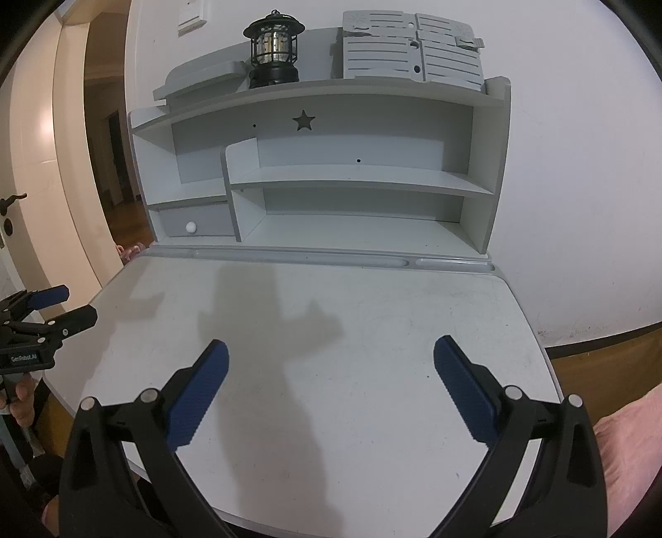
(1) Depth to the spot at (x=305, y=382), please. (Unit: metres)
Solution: It's 0.241 metres away.
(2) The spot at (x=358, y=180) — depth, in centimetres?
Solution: About 40.1 centimetres.
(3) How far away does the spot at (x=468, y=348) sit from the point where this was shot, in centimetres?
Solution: 26.1 centimetres or so.
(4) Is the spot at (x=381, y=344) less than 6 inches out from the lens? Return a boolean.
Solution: false
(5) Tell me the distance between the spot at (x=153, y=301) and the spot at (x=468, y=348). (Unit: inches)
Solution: That's roughly 18.4 inches.
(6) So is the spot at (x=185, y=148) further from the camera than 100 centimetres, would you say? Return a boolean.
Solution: false
